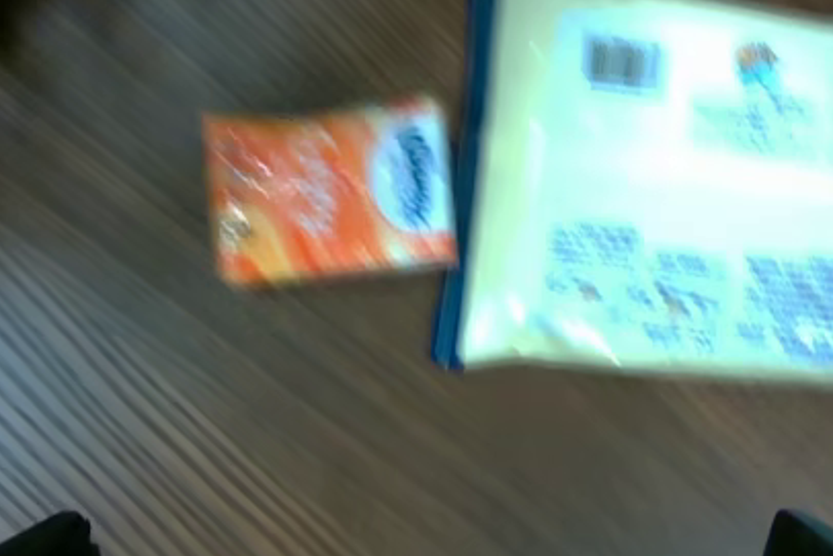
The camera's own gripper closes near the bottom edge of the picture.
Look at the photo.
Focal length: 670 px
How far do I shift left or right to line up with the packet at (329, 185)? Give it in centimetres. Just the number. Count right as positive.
-3.2
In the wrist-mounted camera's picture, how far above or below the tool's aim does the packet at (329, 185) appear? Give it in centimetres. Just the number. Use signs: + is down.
-1.4
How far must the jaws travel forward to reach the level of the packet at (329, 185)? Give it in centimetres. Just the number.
14.2
